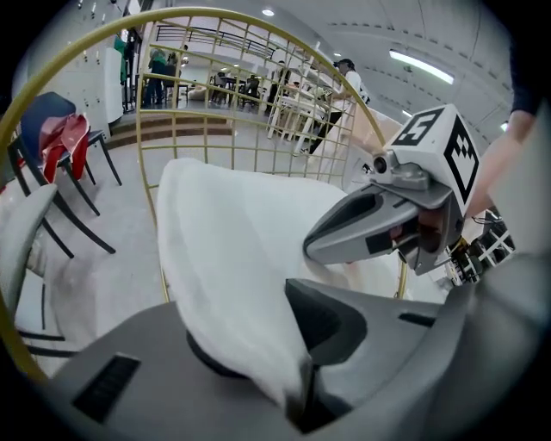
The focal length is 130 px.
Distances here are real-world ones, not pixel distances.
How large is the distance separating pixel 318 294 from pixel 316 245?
0.135ft

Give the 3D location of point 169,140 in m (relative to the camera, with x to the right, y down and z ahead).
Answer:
(-1.291, -0.949, 1.189)

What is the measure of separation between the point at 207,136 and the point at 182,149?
1.848ft

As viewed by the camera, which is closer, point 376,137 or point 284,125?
point 376,137

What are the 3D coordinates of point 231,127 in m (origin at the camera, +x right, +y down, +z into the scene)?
(-0.679, -1.413, 1.736)

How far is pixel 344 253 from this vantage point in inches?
3.64

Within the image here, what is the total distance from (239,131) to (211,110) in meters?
0.676

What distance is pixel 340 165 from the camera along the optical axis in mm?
747

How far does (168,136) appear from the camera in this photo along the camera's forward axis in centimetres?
123.1

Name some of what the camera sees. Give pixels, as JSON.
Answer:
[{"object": "cushion", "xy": [233, 251]}]

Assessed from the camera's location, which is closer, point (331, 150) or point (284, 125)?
point (331, 150)

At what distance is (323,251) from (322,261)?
0.012 metres

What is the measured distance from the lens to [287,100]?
1611 millimetres

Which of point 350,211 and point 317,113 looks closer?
point 350,211

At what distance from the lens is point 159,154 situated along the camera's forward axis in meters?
0.971

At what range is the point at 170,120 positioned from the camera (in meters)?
1.277

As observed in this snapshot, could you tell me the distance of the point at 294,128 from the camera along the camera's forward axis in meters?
2.310

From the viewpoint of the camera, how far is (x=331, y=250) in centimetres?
9.6
